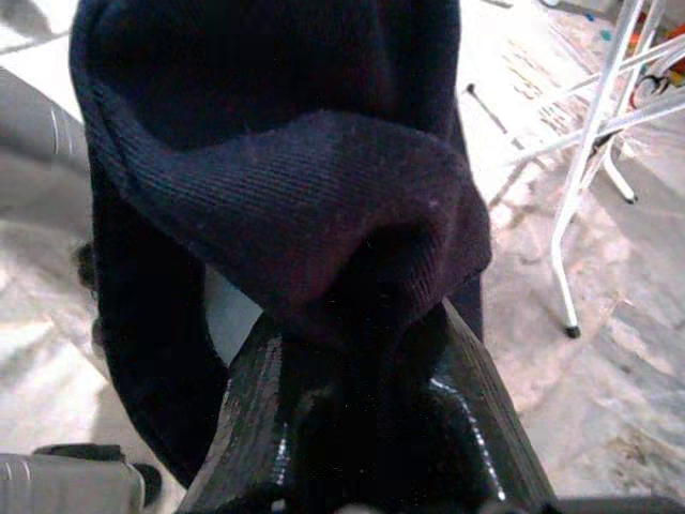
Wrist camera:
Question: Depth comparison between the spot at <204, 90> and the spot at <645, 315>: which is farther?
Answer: the spot at <645, 315>

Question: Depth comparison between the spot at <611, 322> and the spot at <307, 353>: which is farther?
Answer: the spot at <611, 322>

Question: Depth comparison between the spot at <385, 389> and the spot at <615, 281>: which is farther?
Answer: the spot at <615, 281>

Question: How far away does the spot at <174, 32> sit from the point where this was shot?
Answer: 6.0 centimetres

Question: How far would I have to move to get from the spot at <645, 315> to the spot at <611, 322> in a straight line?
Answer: 11.3 centimetres

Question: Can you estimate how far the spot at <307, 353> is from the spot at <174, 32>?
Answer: 4.8 centimetres

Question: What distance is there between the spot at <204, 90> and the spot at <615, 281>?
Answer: 125.6 centimetres

